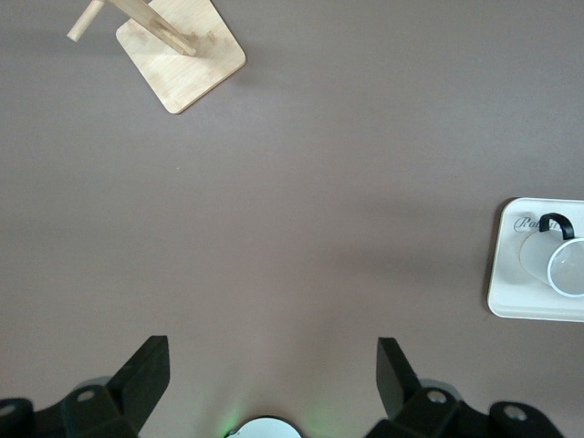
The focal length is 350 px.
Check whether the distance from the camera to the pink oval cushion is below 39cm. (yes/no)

The camera can't see the pink oval cushion from here.

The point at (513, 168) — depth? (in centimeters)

The camera is 60.1cm from the point at (513, 168).

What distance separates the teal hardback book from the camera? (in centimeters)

I don't see any teal hardback book in this image.

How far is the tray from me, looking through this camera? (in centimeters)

64.1cm, roughly.

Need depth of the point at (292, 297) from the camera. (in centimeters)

I'd say 66.4cm.

